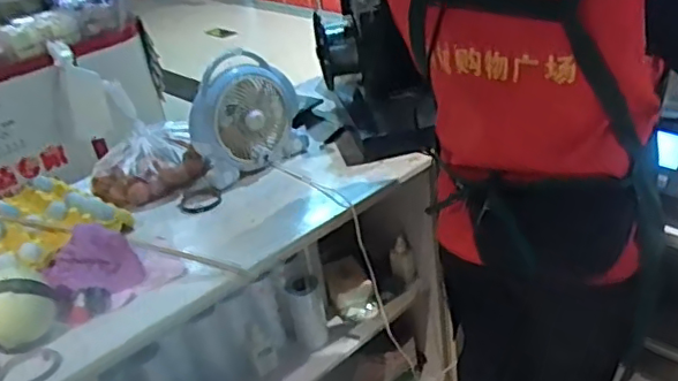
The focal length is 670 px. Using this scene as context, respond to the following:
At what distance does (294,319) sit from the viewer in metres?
1.431

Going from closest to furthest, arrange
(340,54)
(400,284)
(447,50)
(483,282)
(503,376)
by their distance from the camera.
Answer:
(447,50) < (483,282) < (503,376) < (340,54) < (400,284)

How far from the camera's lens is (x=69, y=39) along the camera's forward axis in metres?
1.891

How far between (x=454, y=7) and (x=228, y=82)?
0.511 m

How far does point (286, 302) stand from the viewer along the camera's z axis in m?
1.406

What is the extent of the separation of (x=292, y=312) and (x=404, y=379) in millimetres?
455

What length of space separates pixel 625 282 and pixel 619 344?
193 millimetres

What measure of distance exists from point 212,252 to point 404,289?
588mm

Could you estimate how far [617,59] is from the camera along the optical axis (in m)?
0.806

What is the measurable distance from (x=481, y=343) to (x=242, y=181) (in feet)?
1.905

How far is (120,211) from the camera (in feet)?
3.952

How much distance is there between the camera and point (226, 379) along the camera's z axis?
134.7 cm

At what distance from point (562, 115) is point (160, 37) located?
70.83 inches

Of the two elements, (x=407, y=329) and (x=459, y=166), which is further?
(x=407, y=329)

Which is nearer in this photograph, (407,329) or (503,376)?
(503,376)

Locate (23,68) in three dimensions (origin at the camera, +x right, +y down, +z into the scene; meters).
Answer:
(-0.738, -0.285, 1.675)

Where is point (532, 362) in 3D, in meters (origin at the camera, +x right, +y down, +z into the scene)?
(0.378, 0.337, 1.268)

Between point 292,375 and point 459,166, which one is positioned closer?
point 459,166

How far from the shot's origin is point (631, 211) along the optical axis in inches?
36.57

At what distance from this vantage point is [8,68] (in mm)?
1645

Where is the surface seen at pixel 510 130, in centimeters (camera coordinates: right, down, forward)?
(24.3, -8.5, 93.7)

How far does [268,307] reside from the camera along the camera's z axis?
4.529 ft

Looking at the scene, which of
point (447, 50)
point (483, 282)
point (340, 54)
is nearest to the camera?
point (447, 50)
